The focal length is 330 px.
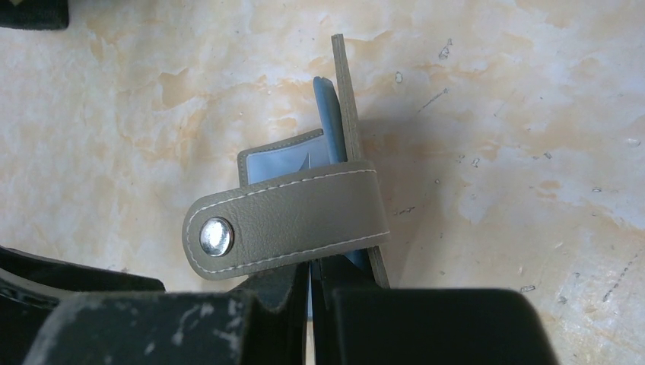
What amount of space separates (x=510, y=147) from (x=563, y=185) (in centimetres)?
2.6

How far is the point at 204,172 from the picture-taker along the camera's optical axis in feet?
0.734

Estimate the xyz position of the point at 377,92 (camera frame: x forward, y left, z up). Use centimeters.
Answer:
(17.5, -2.9, 4.9)

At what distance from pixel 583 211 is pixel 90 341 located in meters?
0.165

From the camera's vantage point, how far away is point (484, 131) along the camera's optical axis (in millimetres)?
151

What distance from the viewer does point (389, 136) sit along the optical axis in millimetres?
171

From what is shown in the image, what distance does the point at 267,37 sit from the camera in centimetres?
20.8

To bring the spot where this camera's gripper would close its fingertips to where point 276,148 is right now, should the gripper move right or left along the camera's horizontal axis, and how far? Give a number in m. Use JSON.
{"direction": "left", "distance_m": 0.024}

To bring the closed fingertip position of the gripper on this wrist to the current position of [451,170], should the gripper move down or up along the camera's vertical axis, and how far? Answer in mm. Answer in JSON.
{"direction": "up", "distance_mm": 27}

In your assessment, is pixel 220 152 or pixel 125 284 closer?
pixel 125 284

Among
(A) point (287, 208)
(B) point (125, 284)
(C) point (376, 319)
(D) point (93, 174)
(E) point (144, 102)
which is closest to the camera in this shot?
(C) point (376, 319)

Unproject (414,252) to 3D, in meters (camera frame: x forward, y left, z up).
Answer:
(0.161, -0.045, -0.033)

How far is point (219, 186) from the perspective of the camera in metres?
0.217

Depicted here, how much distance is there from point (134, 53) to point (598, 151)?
12.26 inches

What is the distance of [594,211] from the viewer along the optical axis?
0.132m

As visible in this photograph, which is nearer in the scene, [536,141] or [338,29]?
[536,141]

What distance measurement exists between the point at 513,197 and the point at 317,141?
0.099m

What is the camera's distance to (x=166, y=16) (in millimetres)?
251

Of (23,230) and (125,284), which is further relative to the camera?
(23,230)

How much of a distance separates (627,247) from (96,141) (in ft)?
1.158

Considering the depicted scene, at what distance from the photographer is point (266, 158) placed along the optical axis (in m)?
0.197

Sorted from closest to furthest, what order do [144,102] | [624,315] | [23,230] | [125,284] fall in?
[624,315], [125,284], [144,102], [23,230]

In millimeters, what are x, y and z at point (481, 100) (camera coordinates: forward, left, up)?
(153, -74, 39)

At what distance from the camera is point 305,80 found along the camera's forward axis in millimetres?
194

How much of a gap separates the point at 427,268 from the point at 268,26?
0.172 m

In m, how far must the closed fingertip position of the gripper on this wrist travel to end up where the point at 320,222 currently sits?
0.063

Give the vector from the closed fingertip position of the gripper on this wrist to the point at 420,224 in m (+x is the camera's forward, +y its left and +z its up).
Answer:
(0.012, -0.052, 0.001)
